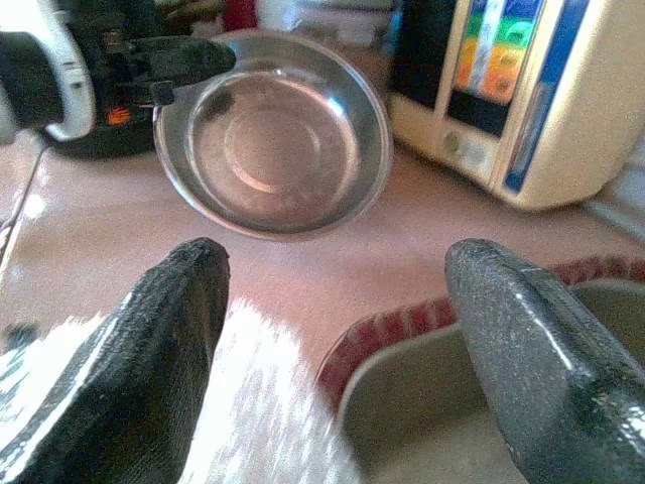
**Question:** How far back from the lens is point [312, 458]? Give it in mm. Roughly is fine. Spell it out.
**Answer:** One hundred thirty-eight millimetres.

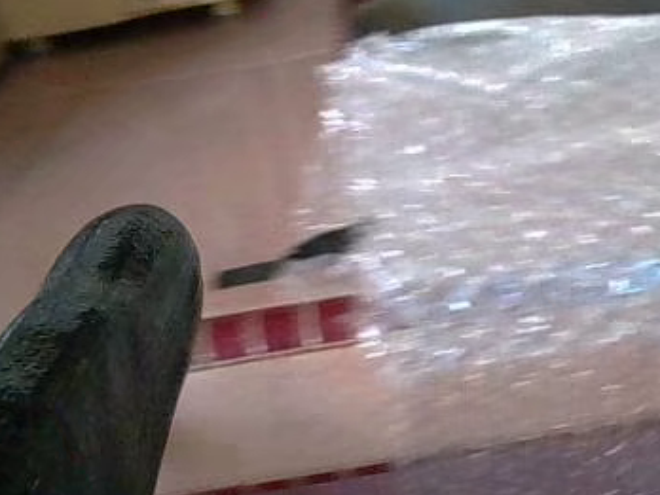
**Question:** How far back from the lens is point [592, 435]? Give it in mm. Roughly is fine. Spell it out.
**Answer:** Two hundred eighty-two millimetres.

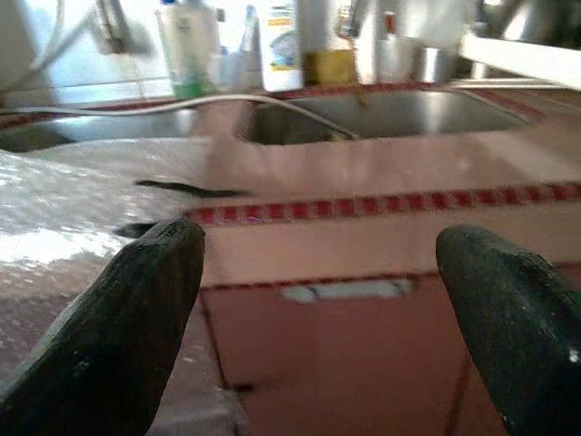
**Question:** How far back from the lens is point [206, 48]? Give it in mm. Roughly is fine. Spell it out.
**Answer:** Seven hundred sixty millimetres.

